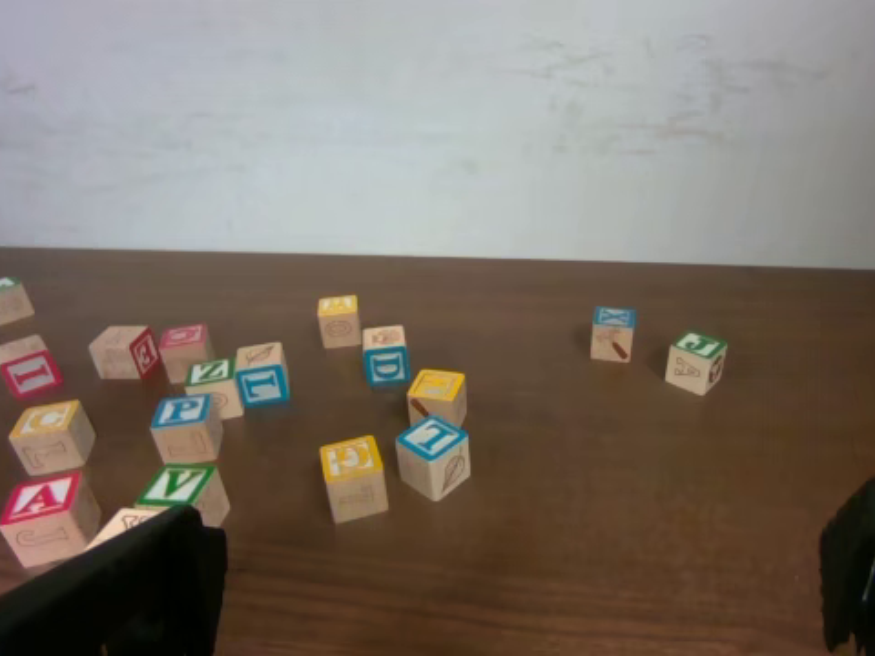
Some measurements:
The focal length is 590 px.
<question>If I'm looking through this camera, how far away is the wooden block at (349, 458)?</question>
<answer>32.3 cm</answer>
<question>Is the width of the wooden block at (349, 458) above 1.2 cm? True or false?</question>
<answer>True</answer>
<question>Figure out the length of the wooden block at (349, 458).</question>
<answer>4.2 cm</answer>
